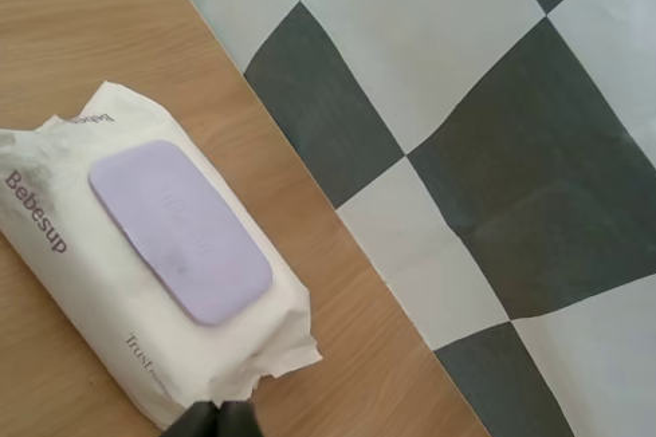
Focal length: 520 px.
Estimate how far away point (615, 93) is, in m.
0.275
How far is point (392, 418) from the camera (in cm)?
41.7
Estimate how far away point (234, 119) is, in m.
0.453
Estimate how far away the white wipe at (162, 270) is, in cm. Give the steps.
Physical span ≈ 19.1 cm
Endpoints: (48, 122), (253, 387)
Span in pixels = sqrt((253 - 48)^2 + (387 - 122)^2) = 335 px
Distance from the camera = focal length * physical span / span in pixels = 520 * 19.1 / 335 = 29.6 cm
